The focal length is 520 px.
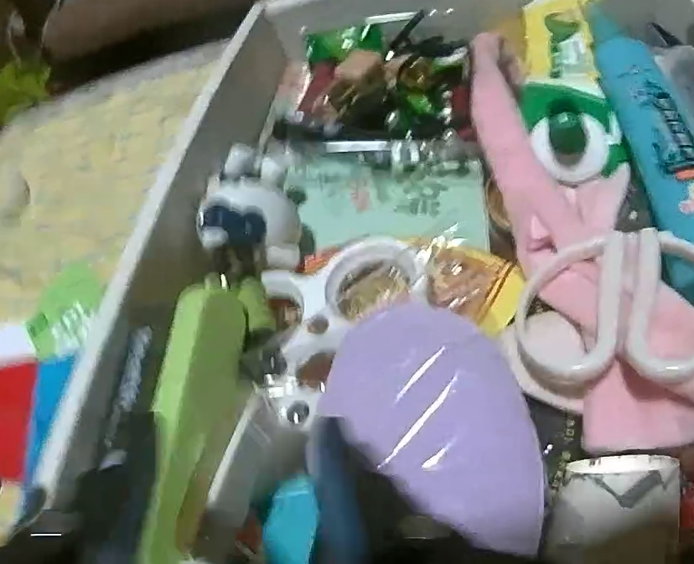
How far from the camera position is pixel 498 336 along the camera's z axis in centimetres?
17.8

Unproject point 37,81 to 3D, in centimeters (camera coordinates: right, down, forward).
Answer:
(-86.5, -59.8, 121.7)

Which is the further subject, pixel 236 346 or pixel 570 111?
pixel 570 111

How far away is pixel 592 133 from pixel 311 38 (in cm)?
22.2

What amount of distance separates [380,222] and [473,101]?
0.252ft

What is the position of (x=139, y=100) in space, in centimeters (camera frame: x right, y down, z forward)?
(-21.5, -19.8, 49.7)

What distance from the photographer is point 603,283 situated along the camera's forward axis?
0.16 metres

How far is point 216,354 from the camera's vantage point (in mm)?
169

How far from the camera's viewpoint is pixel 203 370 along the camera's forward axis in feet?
0.53

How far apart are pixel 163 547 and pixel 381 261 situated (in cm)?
13.1

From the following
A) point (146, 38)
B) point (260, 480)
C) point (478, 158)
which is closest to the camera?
point (260, 480)

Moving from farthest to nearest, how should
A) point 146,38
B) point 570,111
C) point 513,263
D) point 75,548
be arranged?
point 146,38
point 570,111
point 513,263
point 75,548

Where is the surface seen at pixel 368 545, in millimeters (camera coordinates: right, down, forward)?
(5, 43, 78)

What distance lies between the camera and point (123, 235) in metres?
0.36

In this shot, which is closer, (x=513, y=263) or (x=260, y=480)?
(x=260, y=480)

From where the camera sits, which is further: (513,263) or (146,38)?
(146,38)

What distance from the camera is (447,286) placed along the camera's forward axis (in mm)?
196

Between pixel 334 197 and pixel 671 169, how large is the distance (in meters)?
0.17

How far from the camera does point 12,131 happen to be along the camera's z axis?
606 mm

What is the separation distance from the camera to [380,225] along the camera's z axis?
0.820 feet

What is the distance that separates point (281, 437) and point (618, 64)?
0.736 feet

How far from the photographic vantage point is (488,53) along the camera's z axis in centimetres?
24.5

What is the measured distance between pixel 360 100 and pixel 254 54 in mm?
90
